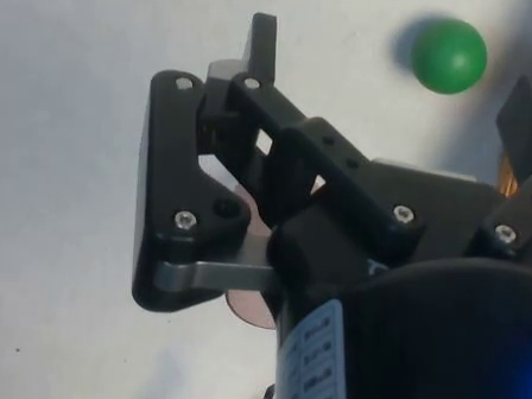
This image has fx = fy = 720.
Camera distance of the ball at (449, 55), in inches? 16.1
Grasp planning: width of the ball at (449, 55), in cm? 4.2
